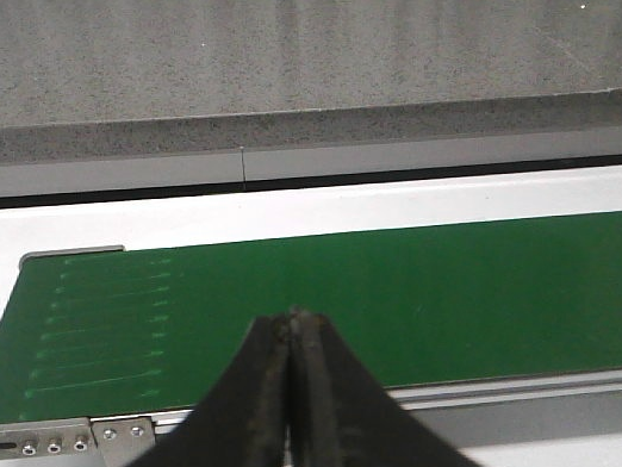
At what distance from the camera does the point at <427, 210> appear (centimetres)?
I'd estimate 61 cm.
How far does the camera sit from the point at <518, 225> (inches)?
I'd say 19 in.
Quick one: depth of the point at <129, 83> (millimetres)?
Somewhere near 629 mm.
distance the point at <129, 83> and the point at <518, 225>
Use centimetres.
Around 42 cm, point to point.
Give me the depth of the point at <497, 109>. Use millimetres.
Looks like 608 mm.
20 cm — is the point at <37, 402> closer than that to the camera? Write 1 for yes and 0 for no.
0
